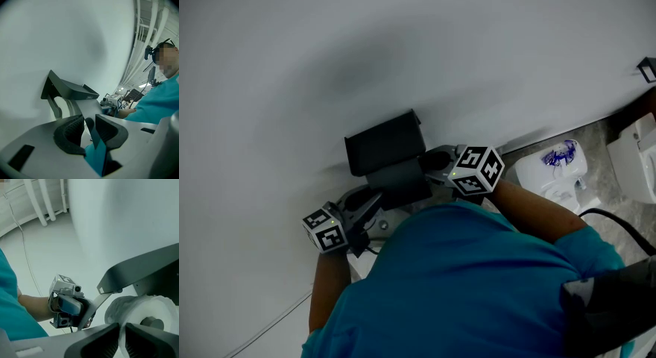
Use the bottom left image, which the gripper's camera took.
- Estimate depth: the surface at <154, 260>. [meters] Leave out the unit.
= 0.066
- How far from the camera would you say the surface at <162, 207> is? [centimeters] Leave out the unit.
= 8.6
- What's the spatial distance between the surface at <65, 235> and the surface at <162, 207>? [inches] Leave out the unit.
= 54.8
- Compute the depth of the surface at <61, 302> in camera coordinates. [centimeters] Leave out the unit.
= 20.6
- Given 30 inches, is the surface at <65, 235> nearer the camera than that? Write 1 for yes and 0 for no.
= 0
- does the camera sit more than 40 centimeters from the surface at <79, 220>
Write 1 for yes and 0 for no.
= 1
